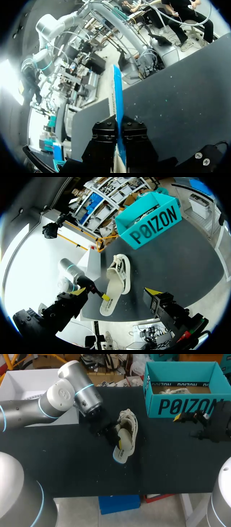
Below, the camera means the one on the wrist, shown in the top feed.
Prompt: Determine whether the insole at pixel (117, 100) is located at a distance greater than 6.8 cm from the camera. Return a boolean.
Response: true

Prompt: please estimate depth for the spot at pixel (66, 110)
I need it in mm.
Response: ~992 mm

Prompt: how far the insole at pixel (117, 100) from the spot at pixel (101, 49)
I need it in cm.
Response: ~383 cm

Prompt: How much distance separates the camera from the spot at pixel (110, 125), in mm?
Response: ~76 mm

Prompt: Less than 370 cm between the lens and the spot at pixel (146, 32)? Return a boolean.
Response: true

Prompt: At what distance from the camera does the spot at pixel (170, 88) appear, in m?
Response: ~0.16 m

